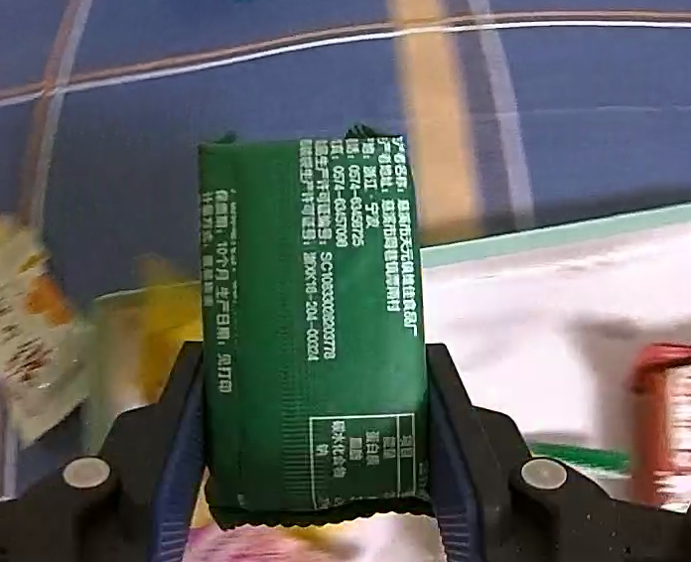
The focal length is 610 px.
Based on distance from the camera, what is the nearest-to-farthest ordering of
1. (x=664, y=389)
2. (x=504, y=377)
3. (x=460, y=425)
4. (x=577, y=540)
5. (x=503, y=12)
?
(x=577, y=540) → (x=460, y=425) → (x=664, y=389) → (x=504, y=377) → (x=503, y=12)

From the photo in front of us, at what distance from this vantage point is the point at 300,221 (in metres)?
0.109

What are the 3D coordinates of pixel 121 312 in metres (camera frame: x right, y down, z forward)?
(-0.090, 0.014, 0.237)

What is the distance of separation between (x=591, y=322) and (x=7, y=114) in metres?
0.329

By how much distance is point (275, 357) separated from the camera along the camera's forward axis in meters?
0.105

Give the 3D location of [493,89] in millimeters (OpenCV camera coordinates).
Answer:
(73, -90, 278)

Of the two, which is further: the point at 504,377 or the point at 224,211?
the point at 504,377

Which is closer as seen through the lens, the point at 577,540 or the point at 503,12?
the point at 577,540

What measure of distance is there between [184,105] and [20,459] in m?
0.194

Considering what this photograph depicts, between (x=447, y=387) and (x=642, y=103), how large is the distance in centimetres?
23.0

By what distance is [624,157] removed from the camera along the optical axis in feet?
0.849

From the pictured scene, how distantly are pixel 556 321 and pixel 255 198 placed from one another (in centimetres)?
16.9

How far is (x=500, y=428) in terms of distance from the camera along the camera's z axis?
97 mm

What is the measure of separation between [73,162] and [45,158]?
20 mm

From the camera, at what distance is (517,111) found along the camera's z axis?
0.272m

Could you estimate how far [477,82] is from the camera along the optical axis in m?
0.280

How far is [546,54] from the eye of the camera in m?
0.281

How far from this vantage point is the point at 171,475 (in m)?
0.085

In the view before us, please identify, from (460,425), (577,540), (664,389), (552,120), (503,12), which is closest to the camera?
(577,540)

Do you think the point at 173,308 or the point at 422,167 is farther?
the point at 422,167

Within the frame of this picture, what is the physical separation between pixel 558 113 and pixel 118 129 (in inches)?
8.74

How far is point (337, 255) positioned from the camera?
108 millimetres

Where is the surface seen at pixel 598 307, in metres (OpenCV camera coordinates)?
(0.105, 0.013, 0.239)
